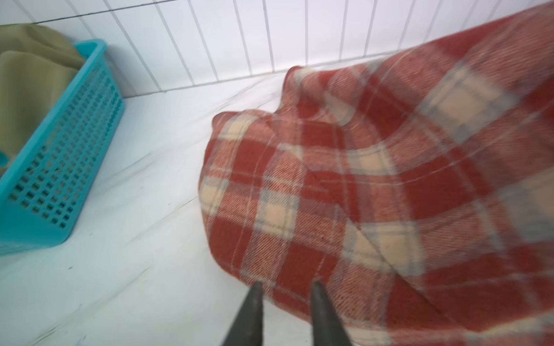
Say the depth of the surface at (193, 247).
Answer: 246 mm
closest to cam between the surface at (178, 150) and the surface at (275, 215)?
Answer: the surface at (275, 215)
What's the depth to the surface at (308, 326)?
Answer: 191 mm
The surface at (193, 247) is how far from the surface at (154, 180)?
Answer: 122 mm
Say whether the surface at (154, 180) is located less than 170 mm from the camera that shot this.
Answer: no
